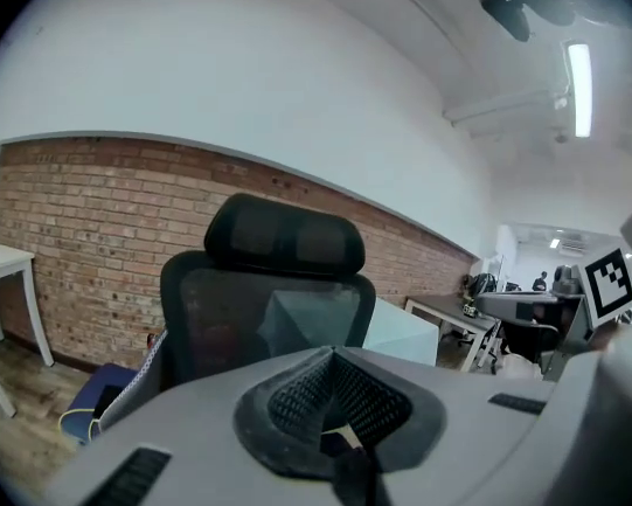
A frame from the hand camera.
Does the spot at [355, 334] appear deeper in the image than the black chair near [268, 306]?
Yes
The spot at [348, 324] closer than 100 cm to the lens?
Yes
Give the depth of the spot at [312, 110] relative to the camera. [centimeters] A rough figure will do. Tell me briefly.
The distance from the camera to the spot at [312, 110] is 81 cm.
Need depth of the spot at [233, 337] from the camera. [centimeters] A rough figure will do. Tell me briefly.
The spot at [233, 337] sits 32 cm from the camera.
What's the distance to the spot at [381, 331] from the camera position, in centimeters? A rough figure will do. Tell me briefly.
Seen from the camera, the spot at [381, 331] lies at a depth of 68 cm.
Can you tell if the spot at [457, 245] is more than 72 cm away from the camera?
Yes
